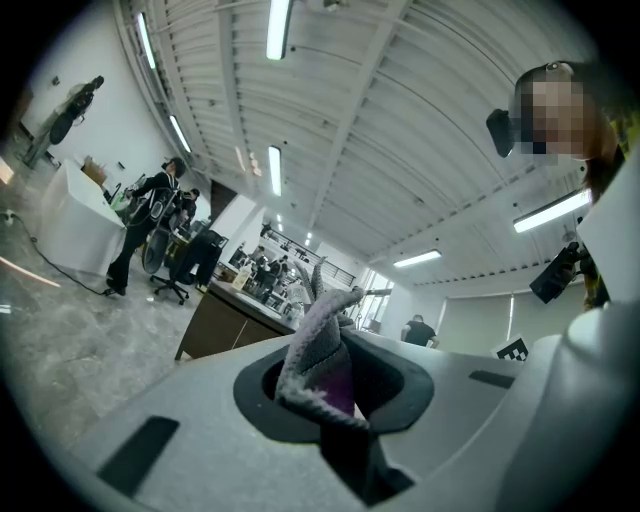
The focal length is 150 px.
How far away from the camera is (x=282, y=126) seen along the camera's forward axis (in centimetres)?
186.1

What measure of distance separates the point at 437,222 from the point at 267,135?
3240 mm

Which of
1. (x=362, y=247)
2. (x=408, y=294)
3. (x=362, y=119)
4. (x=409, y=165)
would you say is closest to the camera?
(x=362, y=119)

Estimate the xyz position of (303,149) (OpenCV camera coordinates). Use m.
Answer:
(-0.397, -1.727, 2.148)

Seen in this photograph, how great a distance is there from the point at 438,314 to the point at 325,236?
3.743 meters

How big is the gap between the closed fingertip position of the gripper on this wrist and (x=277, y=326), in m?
1.130

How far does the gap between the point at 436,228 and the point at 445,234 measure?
0.241m

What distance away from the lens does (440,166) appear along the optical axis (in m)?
1.412

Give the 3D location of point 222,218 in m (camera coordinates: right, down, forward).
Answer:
(-3.075, -1.087, 3.834)

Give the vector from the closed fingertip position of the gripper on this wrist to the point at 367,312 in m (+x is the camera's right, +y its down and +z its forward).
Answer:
(1.392, 1.966, 4.981)

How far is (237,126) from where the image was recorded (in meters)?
1.994

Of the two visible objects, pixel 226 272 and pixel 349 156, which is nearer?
pixel 349 156

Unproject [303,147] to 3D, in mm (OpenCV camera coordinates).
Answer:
(-391, -1734, 2106)

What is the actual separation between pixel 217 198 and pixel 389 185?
509.7 centimetres

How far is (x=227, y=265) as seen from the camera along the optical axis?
11.042 ft

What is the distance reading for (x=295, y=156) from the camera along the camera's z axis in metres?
2.343

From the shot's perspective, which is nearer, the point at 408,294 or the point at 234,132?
the point at 234,132

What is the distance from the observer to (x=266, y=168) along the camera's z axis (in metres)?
2.950

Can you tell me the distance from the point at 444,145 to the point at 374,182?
111.3cm

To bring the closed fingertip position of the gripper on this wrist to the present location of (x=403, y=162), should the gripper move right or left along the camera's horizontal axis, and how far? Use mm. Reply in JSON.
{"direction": "right", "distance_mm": 952}

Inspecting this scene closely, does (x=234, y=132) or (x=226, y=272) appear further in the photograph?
(x=226, y=272)

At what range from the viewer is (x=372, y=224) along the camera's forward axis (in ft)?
10.071

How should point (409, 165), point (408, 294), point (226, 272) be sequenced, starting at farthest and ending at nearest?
point (408, 294), point (226, 272), point (409, 165)

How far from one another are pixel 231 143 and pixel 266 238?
2628mm

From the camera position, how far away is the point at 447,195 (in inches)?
65.62

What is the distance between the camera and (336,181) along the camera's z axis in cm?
248.8

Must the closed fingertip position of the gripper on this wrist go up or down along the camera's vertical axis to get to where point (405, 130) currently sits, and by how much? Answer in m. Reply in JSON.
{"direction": "up", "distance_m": 1.442}
